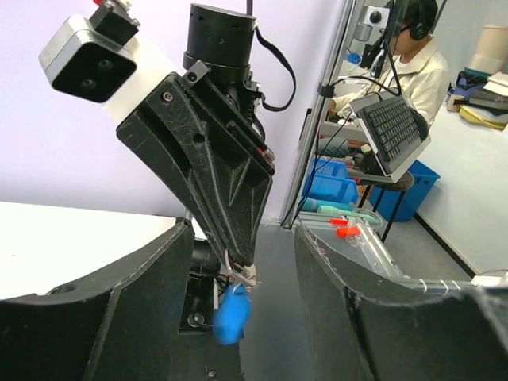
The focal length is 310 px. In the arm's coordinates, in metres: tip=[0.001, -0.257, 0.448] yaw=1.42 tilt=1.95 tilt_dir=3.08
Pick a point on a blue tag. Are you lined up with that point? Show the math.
Blue tag: pixel (232, 315)
Spot straight below the gripper: (219, 327)
Gap right in the image ≈ 0.006 m
Gap up in the image ≈ 0.005 m
Image right, in the arm's axes = (cos(yaw), sin(yaw)) = (cos(1.42), sin(1.42)) = (0.150, 0.989)
Image up, in the arm's axes = (-sin(yaw), cos(yaw)) = (-0.989, 0.150)
Move = gap right * image right + gap up * image up = 0.006 * (0.150, 0.989) + 0.005 * (-0.989, 0.150) = (-0.004, 0.007) m
Goal = tip + move = (0.001, -0.257) + (-0.004, 0.007) = (-0.003, -0.250) m
Distance to move = sqrt((-0.004)^2 + 0.007^2) = 0.008 m
Lined up (within 0.02 m)? 0.008 < 0.02, so yes
